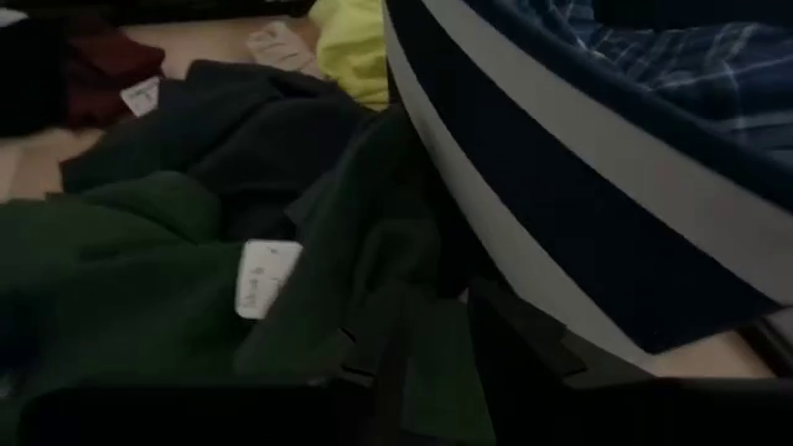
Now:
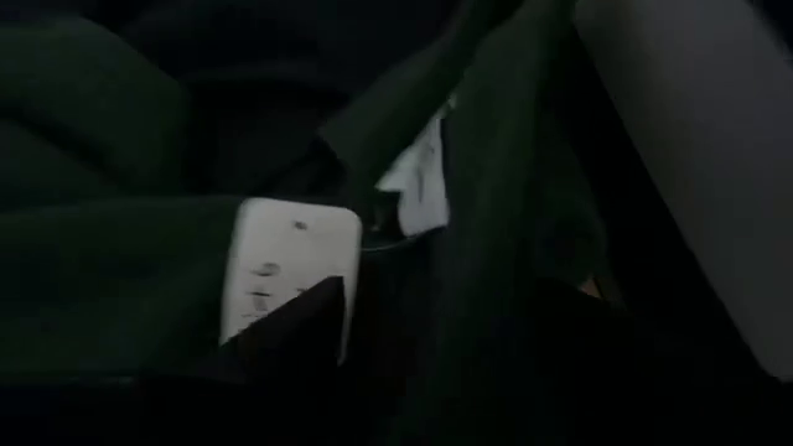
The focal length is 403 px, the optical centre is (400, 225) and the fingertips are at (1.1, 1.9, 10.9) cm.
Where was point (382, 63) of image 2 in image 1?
[318, 177]
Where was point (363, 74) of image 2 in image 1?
[308, 184]
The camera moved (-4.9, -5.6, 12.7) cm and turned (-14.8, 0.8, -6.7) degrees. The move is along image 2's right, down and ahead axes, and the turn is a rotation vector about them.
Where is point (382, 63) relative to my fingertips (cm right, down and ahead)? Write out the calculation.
In image 1: (318, 177)
Lens distortion: small
Without the rotation = (318, 177) rotated by (14.8, -0.8, 6.7) degrees = (319, 55)
Disparity in x = 319 - 382 = -63 px
Pixels from centre = 319 - 400 = -81 px
Depth = (focal length × move right - pixels from centre × move ahead) / disparity = (403 × (-4.9) - (-81) × 12.7) / (-63) = (-1974.7 - (-1028.7)) / (-63) = -946 / (-63) = 15.0 cm
Right of the camera = (x - centre x) × depth / focal length = (382 - 400) × 15.0 / 403 = -0.7 cm
Down from the camera = (y - centre y) × depth / focal length = (63 - 225) × 15.0 / 403 = -6.0 cm
Offset = (right, down, depth) - fingertips = (-0.7, -6.0, 15.0) - (1.1, 1.9, 10.9) = (-1.8, -7.9, 4.1) cm
Between the fingers? no
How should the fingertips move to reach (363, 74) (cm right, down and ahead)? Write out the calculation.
In image 1: (308, 184)
Lens distortion: small
Without the rotation = (308, 184) rotated by (14.8, -0.8, 6.7) degrees = (308, 61)
Disparity in x = 308 - 363 = -55 px
Pixels from centre = 308 - 400 = -92 px
Depth = (focal length × move right - pixels from centre × move ahead) / disparity = (403 × (-4.9) - (-92) × 12.7) / (-55) = (-1974.7 - (-1168.4)) / (-55) = -806.3 / (-55) = 14.7 cm
Right of the camera = (x - centre x) × depth / focal length = (363 - 400) × 14.7 / 403 = -1.3 cm
Down from the camera = (y - centre y) × depth / focal length = (74 - 225) × 14.7 / 403 = -5.5 cm
Offset = (right, down, depth) - fingertips = (-1.3, -5.5, 14.7) - (1.1, 1.9, 10.9) = (-2.4, -7.4, 3.8) cm
Between the fingers? no
